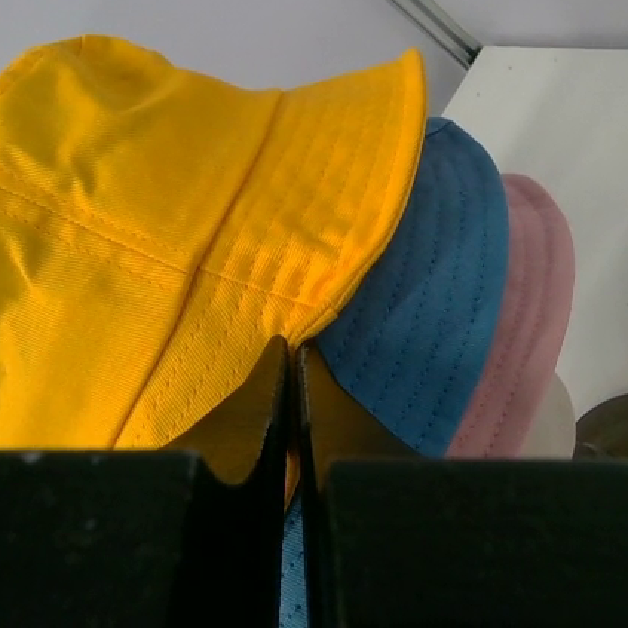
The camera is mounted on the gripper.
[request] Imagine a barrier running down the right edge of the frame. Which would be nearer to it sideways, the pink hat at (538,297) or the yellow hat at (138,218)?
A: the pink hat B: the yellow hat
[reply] A
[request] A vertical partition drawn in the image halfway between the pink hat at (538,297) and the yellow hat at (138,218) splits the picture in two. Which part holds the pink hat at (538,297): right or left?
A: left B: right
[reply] B
